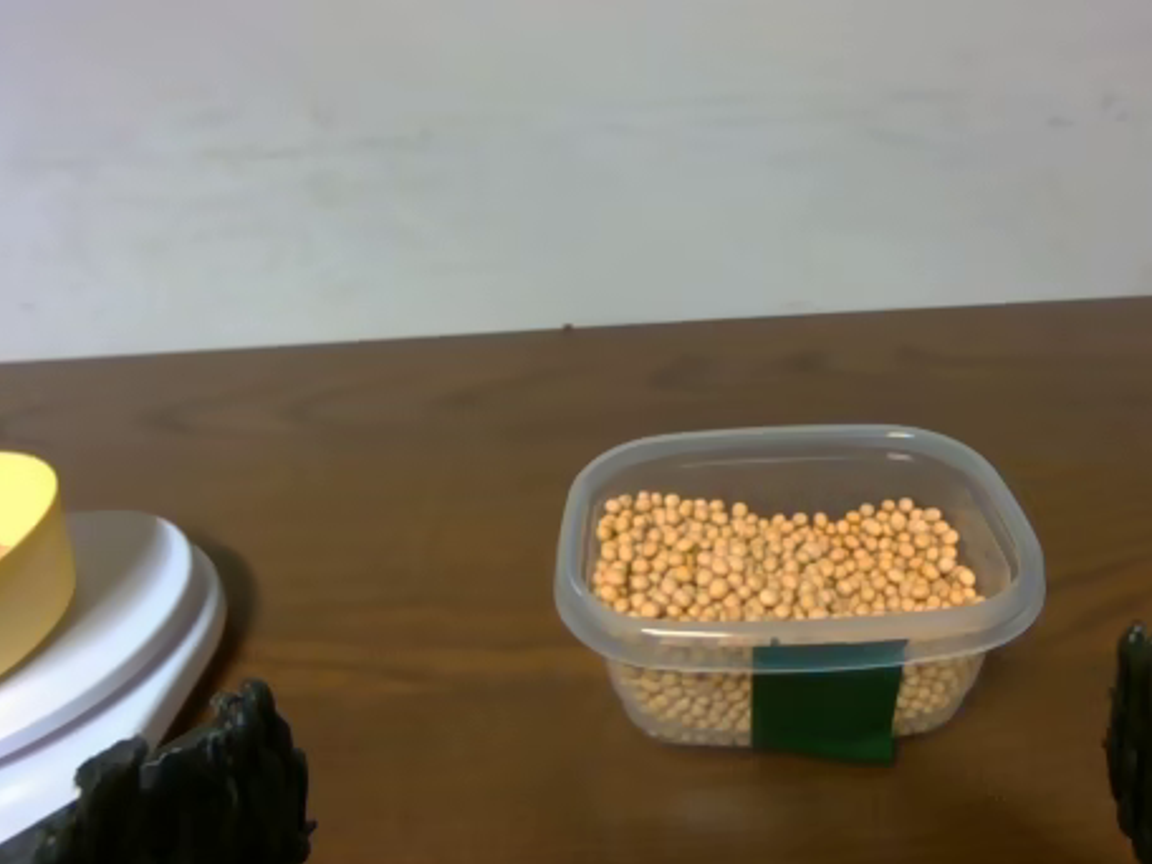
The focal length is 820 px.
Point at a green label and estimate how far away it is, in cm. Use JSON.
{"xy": [819, 708], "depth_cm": 26.4}
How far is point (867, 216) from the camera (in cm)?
57.8
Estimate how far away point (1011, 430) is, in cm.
46.9
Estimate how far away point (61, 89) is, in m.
0.52
